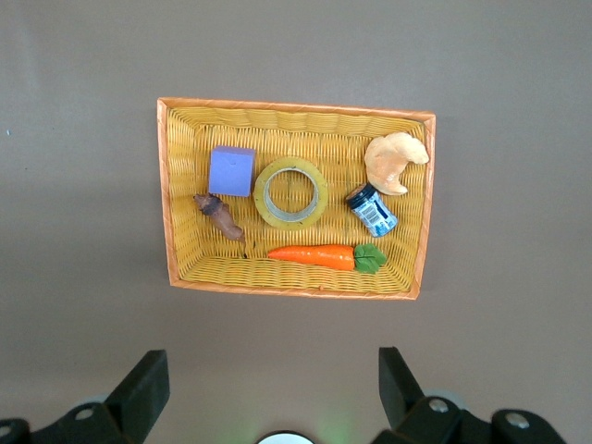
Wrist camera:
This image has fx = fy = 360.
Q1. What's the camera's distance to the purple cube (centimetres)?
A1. 50.9

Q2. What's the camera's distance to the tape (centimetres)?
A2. 55.2

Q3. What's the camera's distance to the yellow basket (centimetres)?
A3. 55.5

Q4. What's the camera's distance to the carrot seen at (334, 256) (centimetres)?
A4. 57.3

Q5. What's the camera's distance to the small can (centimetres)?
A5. 53.8

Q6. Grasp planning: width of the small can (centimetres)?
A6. 4.3

